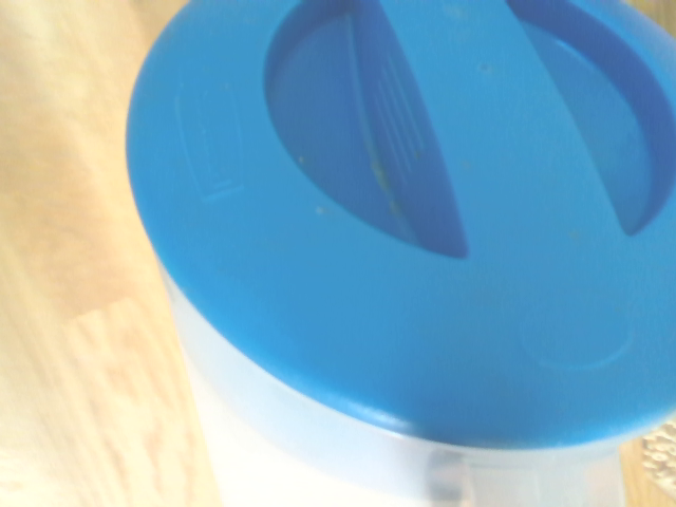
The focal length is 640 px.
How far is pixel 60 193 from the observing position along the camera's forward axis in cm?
35.3

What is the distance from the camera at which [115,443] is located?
0.404 metres

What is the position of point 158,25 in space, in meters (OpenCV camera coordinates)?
(-0.095, -0.122, 0.342)

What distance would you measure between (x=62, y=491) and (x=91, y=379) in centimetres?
7.9

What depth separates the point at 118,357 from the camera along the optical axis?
0.388m

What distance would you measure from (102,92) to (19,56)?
4.2cm

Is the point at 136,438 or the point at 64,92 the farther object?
the point at 136,438

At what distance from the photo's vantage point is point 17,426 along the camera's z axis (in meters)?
0.384

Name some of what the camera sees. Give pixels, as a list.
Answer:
- pitcher (350, 265)

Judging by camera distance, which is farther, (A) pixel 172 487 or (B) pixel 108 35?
(A) pixel 172 487

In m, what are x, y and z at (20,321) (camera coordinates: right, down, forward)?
(-0.180, 0.038, 0.367)

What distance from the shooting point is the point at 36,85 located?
334 millimetres

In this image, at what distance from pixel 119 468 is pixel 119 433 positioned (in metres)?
0.025

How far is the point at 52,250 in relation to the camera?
36.0 cm

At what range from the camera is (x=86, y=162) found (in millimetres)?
351

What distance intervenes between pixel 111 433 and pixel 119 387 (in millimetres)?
32

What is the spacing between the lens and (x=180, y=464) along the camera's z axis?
0.420 m

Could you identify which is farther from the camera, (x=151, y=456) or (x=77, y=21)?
(x=151, y=456)
